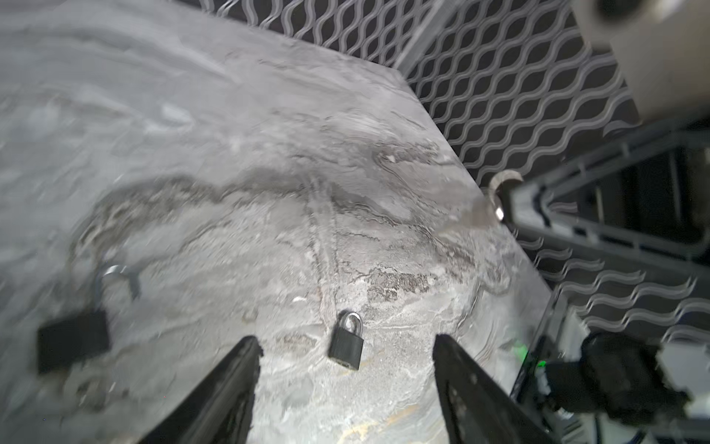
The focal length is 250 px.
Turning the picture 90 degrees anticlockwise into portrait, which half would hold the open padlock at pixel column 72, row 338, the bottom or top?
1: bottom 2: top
1
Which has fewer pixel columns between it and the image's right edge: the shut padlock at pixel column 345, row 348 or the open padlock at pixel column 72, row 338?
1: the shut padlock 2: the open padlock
1
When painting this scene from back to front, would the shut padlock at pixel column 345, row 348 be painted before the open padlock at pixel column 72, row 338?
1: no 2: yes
2
